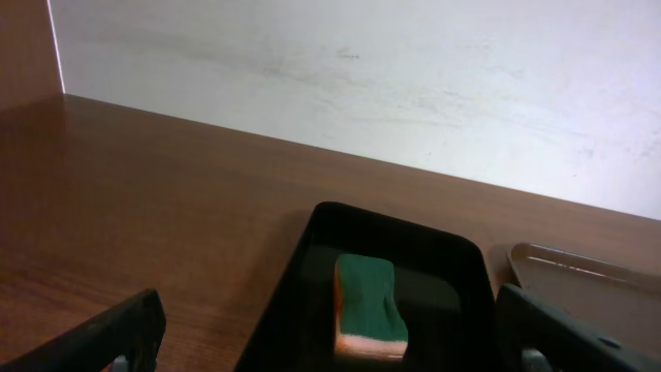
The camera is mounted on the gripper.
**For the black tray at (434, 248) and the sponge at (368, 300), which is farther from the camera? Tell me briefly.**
Farther: the black tray

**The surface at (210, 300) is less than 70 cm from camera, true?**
yes

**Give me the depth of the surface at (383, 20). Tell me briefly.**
About 53.3 cm.

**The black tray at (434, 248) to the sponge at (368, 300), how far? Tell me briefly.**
roughly 12.3 cm

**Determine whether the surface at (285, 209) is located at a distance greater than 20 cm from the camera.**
yes

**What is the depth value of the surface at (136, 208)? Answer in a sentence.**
The depth is 38.8 cm.

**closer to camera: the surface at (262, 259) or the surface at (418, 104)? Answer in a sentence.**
It's the surface at (262, 259).

